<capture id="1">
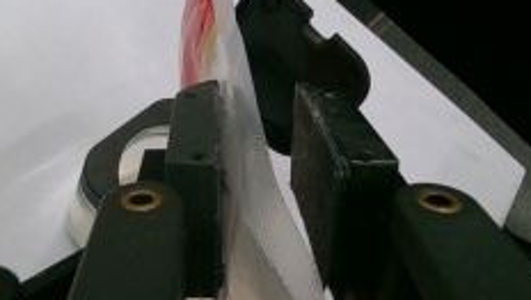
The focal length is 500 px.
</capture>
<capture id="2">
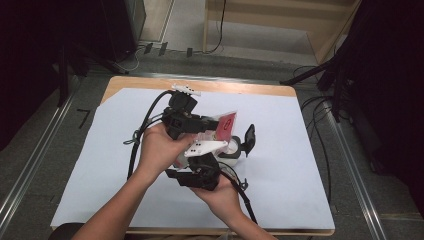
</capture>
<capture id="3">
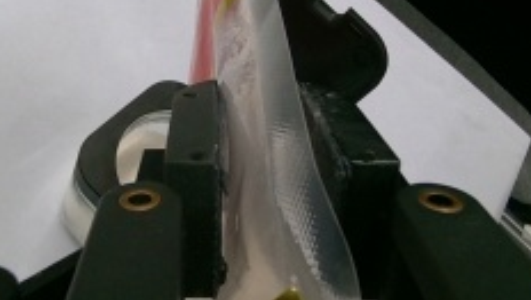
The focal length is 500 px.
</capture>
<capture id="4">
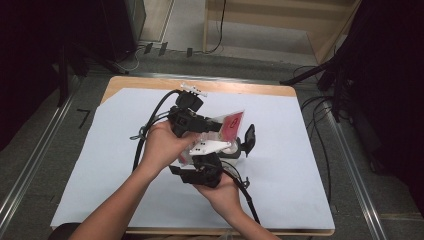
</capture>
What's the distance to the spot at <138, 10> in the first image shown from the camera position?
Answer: Maybe 37.7 cm.
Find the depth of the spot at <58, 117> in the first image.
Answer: Roughly 31.1 cm.
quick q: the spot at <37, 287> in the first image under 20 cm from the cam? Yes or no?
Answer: Yes.
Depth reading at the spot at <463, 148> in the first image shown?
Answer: I'd say 46.7 cm.
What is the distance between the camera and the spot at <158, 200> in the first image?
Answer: 7.4 cm or so.
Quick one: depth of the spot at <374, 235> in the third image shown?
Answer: The depth is 8.7 cm.
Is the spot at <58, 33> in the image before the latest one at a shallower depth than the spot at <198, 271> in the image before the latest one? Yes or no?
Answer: No.
